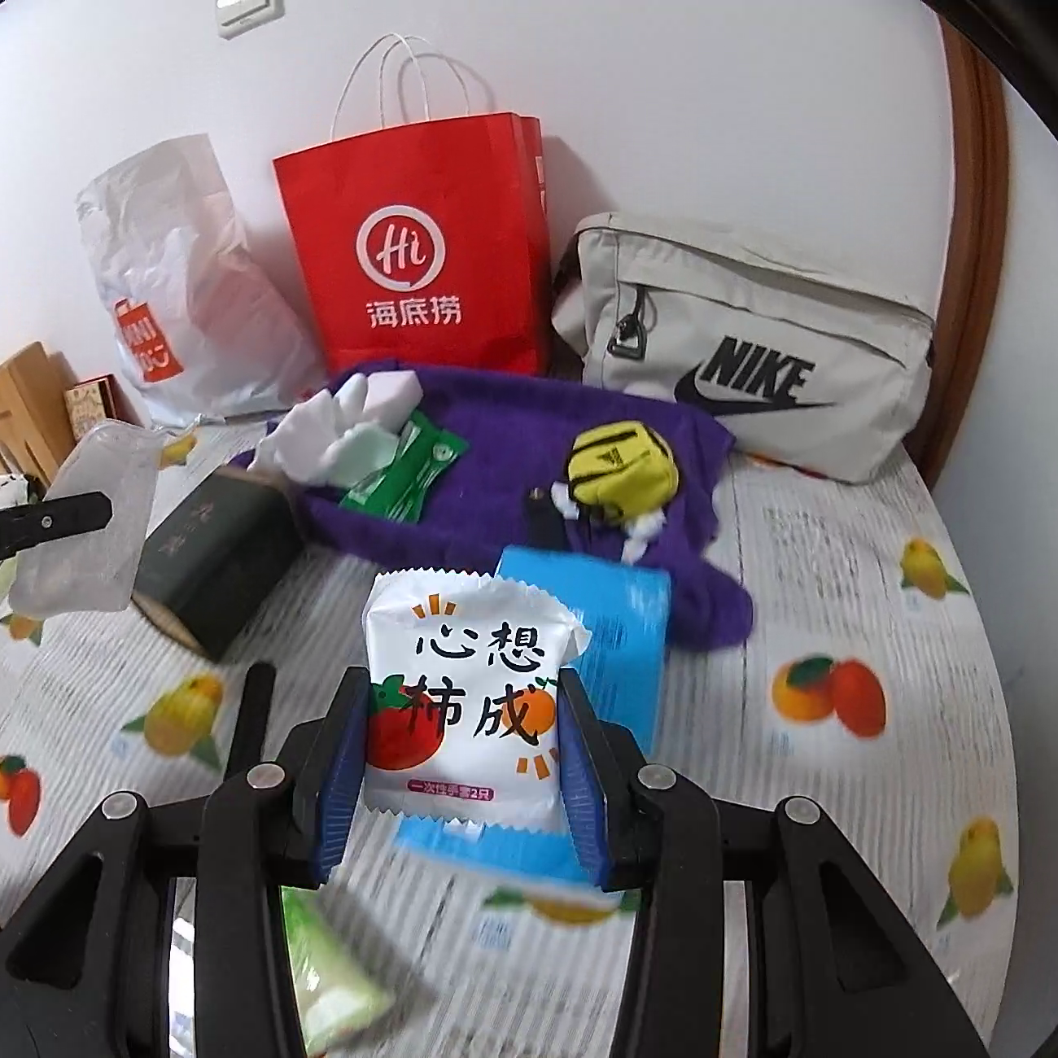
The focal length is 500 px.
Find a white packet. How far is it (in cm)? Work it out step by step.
Location: (466, 652)
Opposite edges: (373, 686), (555, 708)
Size in pixels = √((555 − 373)² + (708 − 686)²) = 183 px
Real size ≈ 4.2 cm
Depth = focal length × real size / size in pixels = 500 × 4.2 / 183 = 11.5 cm
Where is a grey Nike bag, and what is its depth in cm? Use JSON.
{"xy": [724, 321], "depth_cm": 32.0}
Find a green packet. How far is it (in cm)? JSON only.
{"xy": [394, 494], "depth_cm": 35.6}
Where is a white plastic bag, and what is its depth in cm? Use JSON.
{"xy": [208, 339], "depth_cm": 41.4}
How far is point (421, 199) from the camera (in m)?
0.347
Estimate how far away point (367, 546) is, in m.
0.327
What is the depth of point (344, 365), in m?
0.502
